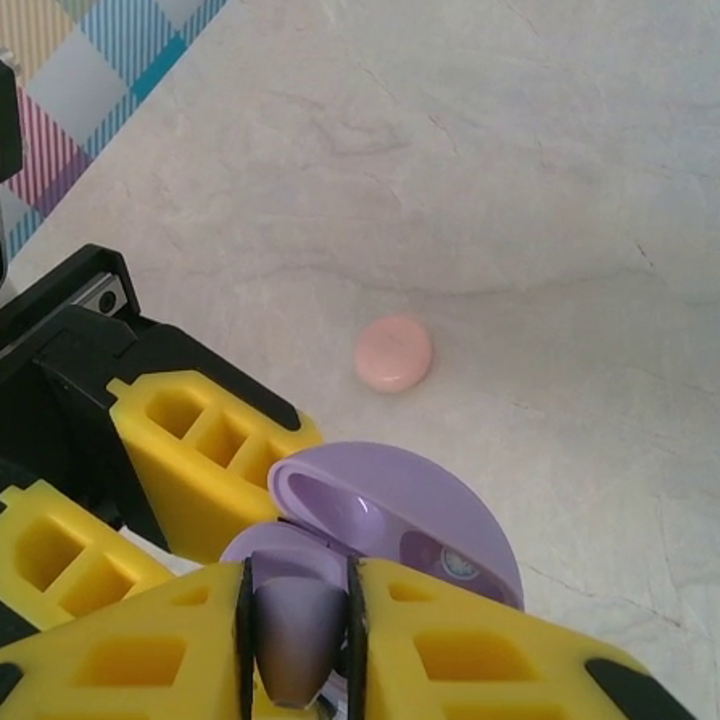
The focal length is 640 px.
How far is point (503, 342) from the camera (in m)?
0.377
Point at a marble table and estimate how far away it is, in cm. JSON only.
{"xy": [619, 210], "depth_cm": 38.1}
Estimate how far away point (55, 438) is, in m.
0.144
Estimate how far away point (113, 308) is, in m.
0.163
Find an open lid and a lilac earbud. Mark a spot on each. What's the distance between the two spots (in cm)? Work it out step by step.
Open lid: at (409, 516), depth ≈ 10.4 cm
Lilac earbud: at (297, 620), depth ≈ 8.5 cm
Difference in the image plane ≈ 2.1 cm
Depth difference = 10.4 − 8.5 = 1.9 cm
Straight-line distance = √(difference in the image plane² + depth difference²) = √(2.1² + 1.9²) = 2.8 cm
